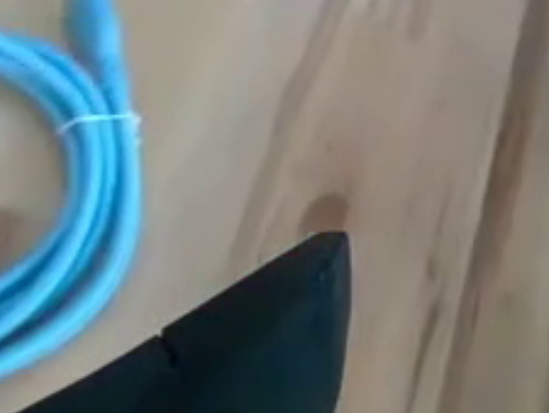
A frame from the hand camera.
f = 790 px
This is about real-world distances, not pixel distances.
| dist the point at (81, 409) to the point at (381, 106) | 296 mm. |
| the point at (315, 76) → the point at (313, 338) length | 267 mm. |
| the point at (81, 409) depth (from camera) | 68 mm. |
